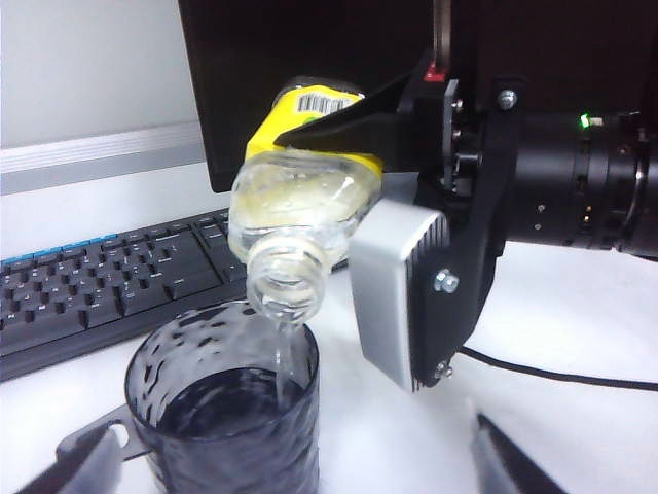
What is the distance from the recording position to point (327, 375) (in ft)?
1.014

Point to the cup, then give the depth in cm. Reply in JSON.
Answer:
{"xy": [227, 413], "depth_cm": 23.6}

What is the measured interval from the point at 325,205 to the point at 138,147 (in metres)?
0.294

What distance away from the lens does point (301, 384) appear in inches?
8.89

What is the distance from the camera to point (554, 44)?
17.25 inches

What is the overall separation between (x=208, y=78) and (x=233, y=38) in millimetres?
32

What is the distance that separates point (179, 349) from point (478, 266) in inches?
5.67

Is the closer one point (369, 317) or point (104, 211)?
point (369, 317)

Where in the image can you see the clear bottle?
(303, 220)

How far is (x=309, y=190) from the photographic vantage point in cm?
18.7

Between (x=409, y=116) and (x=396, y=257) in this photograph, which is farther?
(x=409, y=116)

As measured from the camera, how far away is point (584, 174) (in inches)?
6.59

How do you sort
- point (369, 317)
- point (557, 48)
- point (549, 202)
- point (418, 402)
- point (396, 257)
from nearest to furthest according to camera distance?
point (396, 257)
point (369, 317)
point (549, 202)
point (418, 402)
point (557, 48)

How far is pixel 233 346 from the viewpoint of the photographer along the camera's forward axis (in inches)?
9.06

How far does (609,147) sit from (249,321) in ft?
0.544

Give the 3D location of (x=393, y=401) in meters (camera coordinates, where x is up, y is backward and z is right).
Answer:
(-0.095, -0.290, 0.034)

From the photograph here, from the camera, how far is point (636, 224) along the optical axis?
166 mm

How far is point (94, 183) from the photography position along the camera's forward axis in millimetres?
408

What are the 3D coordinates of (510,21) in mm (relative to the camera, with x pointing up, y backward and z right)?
(196, -405, 149)
